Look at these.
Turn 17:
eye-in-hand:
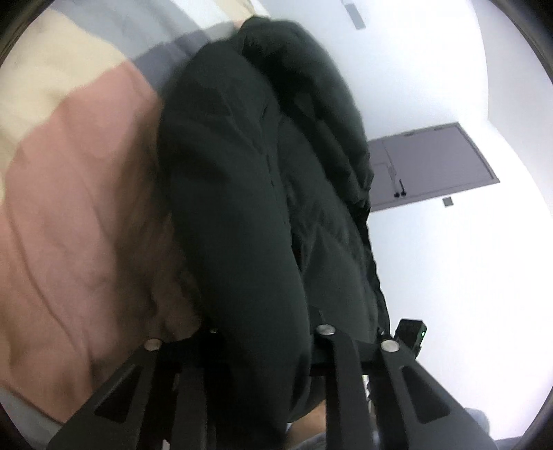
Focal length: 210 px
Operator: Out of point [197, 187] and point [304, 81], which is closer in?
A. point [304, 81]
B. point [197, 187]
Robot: B
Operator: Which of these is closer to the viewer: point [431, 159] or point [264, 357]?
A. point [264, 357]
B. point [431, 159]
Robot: A
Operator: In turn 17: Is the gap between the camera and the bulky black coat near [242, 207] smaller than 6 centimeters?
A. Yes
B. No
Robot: B
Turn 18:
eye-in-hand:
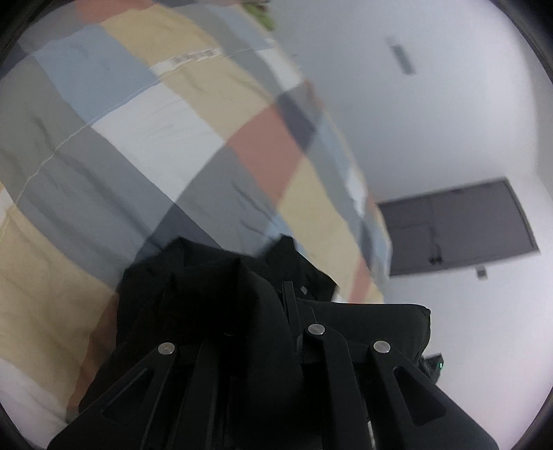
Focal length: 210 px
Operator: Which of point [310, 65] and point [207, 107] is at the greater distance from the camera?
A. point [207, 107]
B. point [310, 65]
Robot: B
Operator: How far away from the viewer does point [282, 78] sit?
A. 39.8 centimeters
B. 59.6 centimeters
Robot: B
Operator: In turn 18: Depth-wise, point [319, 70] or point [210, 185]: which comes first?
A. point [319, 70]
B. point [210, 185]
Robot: B
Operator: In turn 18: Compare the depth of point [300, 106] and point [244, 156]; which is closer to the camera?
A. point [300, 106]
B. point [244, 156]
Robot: B
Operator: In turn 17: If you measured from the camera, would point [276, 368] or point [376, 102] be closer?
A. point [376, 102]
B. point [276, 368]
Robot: B
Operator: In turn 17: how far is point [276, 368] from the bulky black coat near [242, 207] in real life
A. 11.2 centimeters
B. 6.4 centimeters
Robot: B
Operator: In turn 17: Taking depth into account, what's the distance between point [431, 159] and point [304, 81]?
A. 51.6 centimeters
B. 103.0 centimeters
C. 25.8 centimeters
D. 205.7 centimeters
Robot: D
